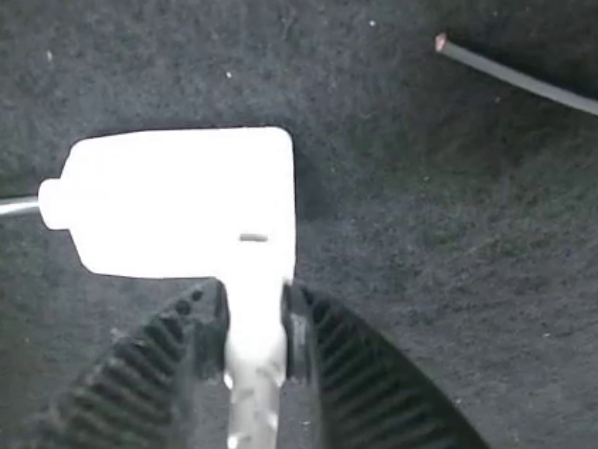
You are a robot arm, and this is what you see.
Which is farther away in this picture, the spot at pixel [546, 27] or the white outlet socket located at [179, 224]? The white outlet socket located at [179, 224]
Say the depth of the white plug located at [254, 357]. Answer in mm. 122 millimeters
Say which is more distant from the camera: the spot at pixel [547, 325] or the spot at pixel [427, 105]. The spot at pixel [547, 325]
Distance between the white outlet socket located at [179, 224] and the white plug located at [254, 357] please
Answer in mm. 36 millimeters
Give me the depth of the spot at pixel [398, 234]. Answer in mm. 157 millimeters
